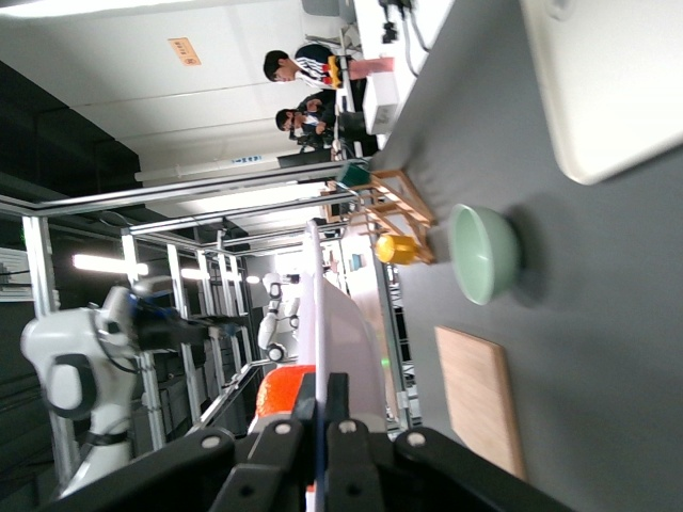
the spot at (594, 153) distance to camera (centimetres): 36
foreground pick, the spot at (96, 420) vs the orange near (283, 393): orange near (283, 393)
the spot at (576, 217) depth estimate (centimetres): 40
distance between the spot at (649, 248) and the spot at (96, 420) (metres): 0.81
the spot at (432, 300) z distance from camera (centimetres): 100
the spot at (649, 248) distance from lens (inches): 13
